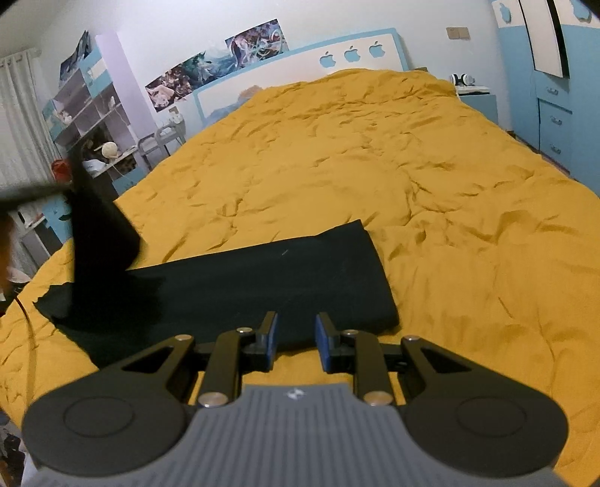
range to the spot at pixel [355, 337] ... 92 mm.
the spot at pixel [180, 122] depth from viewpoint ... 1893 mm.
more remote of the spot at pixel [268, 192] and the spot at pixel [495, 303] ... The spot at pixel [268, 192].
